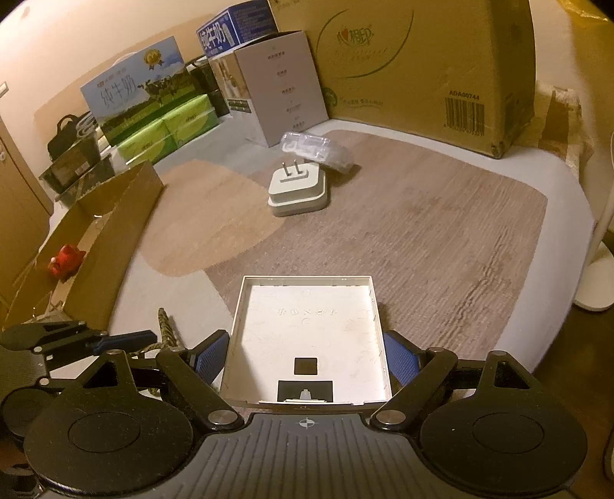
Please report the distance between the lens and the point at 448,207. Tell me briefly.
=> The distance between the lens and the point at 448,207 is 251 millimetres.
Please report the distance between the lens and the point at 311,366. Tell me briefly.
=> The distance between the lens and the point at 311,366 is 132 millimetres.
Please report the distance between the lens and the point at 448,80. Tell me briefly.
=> The distance between the lens and the point at 448,80 is 260 millimetres.
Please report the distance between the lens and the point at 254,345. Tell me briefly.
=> The distance between the lens and the point at 254,345 is 140 millimetres.
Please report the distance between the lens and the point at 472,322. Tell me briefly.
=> The distance between the lens and the point at 472,322 is 171 millimetres.
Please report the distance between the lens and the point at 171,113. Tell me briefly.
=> The distance between the lens and the point at 171,113 is 573 millimetres.
